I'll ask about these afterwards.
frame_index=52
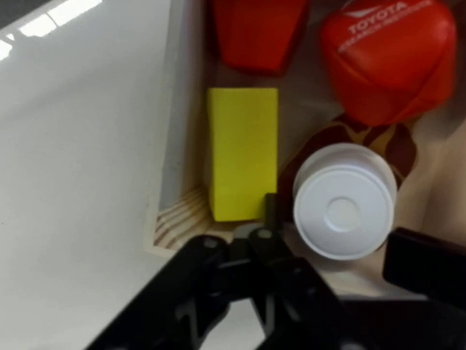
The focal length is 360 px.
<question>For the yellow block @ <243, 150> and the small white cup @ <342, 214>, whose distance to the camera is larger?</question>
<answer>the yellow block</answer>
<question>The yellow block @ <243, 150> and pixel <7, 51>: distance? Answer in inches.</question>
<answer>6.4 inches</answer>
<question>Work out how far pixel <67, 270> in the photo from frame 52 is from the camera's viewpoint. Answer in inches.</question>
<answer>9.3 inches</answer>
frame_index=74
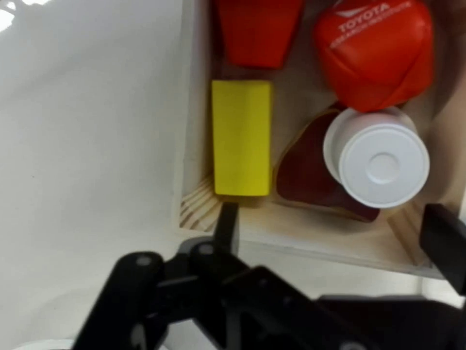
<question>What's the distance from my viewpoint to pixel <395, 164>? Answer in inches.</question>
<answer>5.7 inches</answer>
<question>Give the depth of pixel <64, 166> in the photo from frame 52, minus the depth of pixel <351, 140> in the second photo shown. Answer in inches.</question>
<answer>3.1 inches</answer>
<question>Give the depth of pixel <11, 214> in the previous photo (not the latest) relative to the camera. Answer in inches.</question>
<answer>9.4 inches</answer>
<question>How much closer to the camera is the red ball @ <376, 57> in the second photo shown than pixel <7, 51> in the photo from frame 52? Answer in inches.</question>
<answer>2.9 inches</answer>
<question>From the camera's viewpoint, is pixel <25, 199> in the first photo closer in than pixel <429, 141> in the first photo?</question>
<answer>no</answer>
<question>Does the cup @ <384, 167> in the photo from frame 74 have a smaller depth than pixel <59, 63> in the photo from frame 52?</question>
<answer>yes</answer>
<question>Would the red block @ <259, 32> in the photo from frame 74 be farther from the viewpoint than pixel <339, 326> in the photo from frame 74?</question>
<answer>yes</answer>
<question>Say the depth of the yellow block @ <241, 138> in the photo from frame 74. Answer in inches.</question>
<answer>7.0 inches</answer>
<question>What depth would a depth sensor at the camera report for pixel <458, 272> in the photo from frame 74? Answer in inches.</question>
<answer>4.9 inches</answer>
